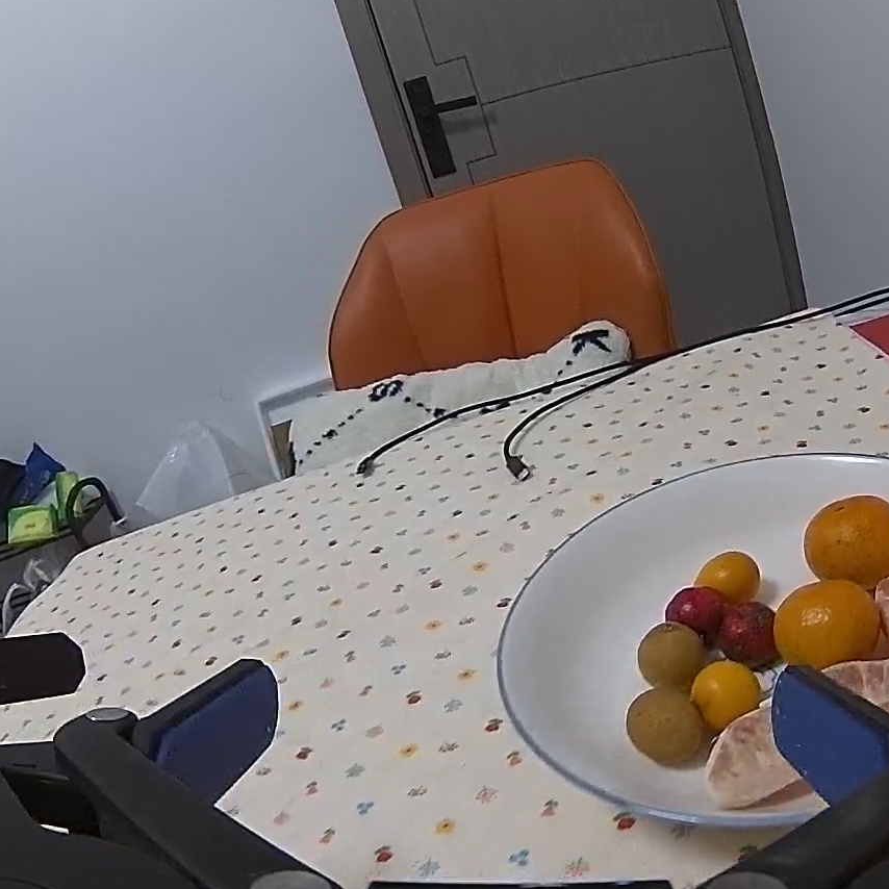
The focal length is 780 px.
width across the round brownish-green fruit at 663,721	2.4 cm
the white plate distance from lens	33.3 cm
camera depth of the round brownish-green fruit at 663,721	24.9 cm
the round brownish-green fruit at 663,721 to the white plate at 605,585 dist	9.2 cm
